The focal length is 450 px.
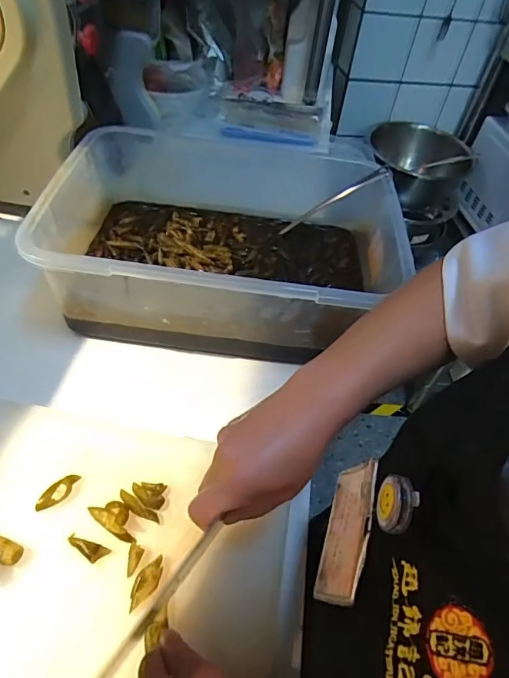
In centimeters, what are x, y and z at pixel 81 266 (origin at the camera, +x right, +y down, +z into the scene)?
(-16.4, -6.9, 42.6)

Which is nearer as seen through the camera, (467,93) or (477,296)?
(477,296)

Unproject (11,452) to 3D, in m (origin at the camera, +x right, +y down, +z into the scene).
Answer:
(-0.226, 0.106, 0.417)

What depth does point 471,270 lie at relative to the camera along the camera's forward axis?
1.053 feet

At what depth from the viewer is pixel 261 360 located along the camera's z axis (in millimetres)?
542

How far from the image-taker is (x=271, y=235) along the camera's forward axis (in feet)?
2.136

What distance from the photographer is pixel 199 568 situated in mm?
353

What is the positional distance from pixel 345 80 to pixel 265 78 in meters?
0.357

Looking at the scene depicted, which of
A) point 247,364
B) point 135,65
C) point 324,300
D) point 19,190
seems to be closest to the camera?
point 324,300

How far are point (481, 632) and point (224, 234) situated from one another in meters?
0.551

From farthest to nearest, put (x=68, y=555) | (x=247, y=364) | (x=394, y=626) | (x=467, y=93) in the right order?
1. (x=467, y=93)
2. (x=247, y=364)
3. (x=68, y=555)
4. (x=394, y=626)

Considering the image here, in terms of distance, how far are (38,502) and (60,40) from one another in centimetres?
47.1

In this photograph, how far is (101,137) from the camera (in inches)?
22.88

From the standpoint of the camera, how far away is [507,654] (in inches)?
7.20

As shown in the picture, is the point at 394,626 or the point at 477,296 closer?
the point at 394,626

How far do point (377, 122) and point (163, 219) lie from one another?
0.931 m

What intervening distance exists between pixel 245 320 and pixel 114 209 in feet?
0.981

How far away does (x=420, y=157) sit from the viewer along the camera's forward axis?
1.279m

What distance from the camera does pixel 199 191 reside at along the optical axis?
2.302 feet

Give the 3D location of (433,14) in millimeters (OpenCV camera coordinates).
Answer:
(454, -822, 1137)

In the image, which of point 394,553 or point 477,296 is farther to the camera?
point 477,296

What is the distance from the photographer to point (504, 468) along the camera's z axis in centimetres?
21.2

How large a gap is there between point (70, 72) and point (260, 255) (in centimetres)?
30.5
